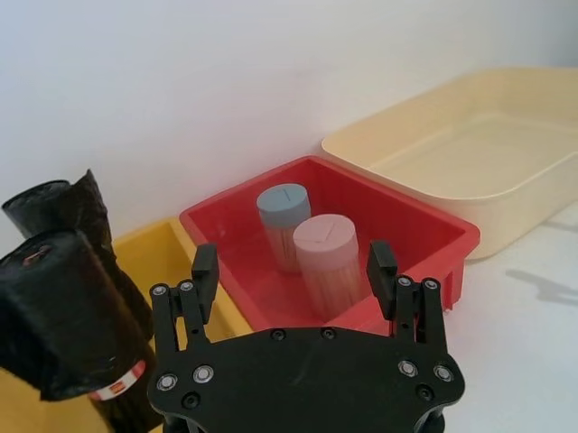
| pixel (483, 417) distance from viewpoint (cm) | 24.8 |
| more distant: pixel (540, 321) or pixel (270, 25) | pixel (270, 25) |
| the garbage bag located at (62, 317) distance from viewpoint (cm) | 16.9 |
